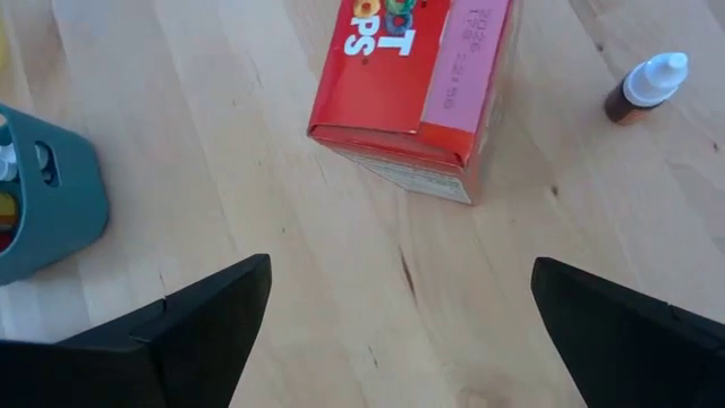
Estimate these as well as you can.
vertical offset of the red carton seen at column 421, row 51 from the tool axis in the end effector's frame, in cm? Answer: up 6.0 centimeters
How far left or right should I steer the arm to line up with the red carton seen at column 421, row 51, in cm? Answer: right 0.3 centimeters
From where this photo was taken, how far away is the red carton seen at column 421, row 51, in cm? Answer: 8.5 centimeters
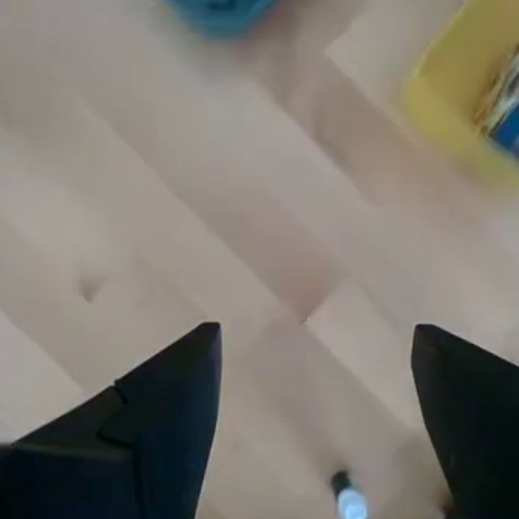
vertical offset of the yellow tray seen at column 503, row 14 from the tool axis in the end effector's frame, in cm? Answer: up 9.7 centimeters
How far left or right should I steer the arm to line up with the yellow tray seen at column 503, row 14, in cm? Answer: right 14.5 centimeters
From where this photo was taken, how far away is the yellow tray seen at column 503, row 14, in cm? Answer: 34.1 centimeters
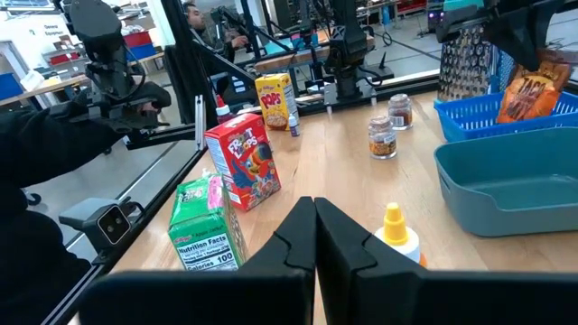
vertical offset of the packet seen at column 533, row 93 from the tool axis in the end effector's frame, in cm? Answer: up 0.7 centimeters
How far left or right should I steer the arm to line up with the teal basket seen at column 508, row 174, in cm? Answer: right 24.4 centimeters
From where this photo was taken, how far away is the teal basket seen at column 508, row 174, in cm? Answer: 33.6 centimeters
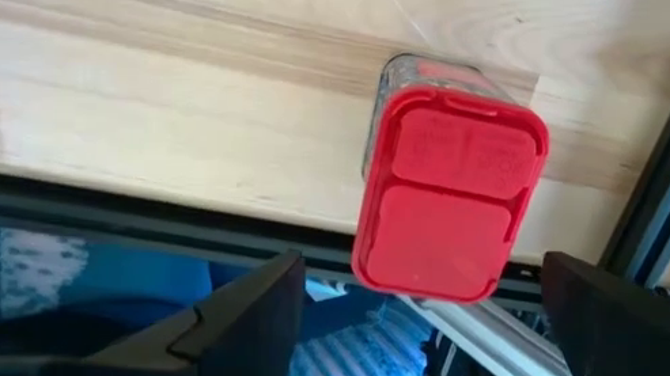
vertical offset of the red lid seen at column 462, row 143 from the tool axis in the end effector's frame, in cm? Answer: up 2.7 centimeters
How far left or right should I steer the arm to line up with the red lid seen at column 462, row 143, in cm? Answer: right 1.0 centimeters
From where this photo was taken, how far away is the red lid seen at column 462, row 143, in cm? Answer: 12.1 centimeters
